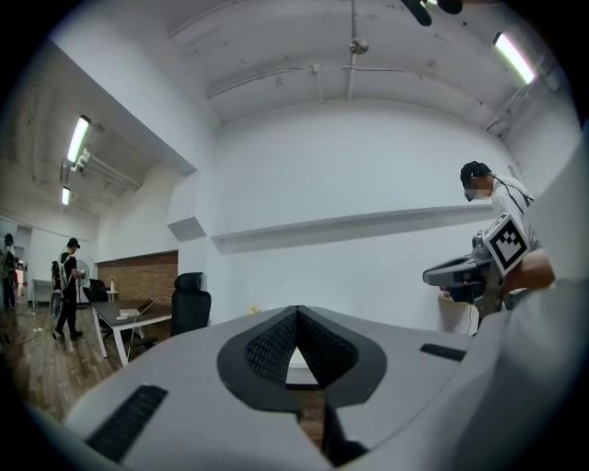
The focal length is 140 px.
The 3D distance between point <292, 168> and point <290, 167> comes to 2.2 cm.
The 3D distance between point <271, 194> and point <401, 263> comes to 126.3 cm.
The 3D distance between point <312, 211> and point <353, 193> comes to 36.1 cm.
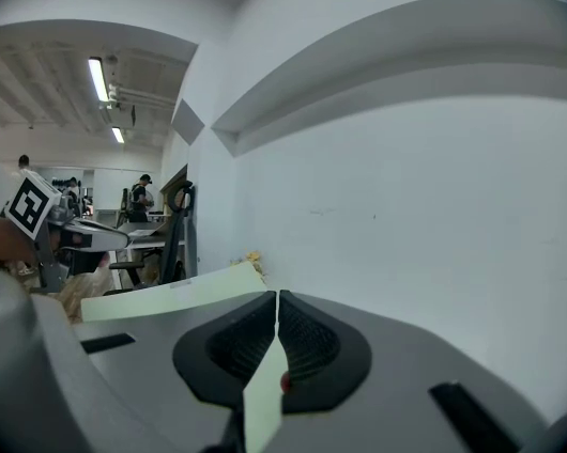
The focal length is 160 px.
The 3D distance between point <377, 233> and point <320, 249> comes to 18.0 cm.
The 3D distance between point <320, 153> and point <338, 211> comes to 19.4 cm.
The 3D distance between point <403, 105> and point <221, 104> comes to 77.0 cm.
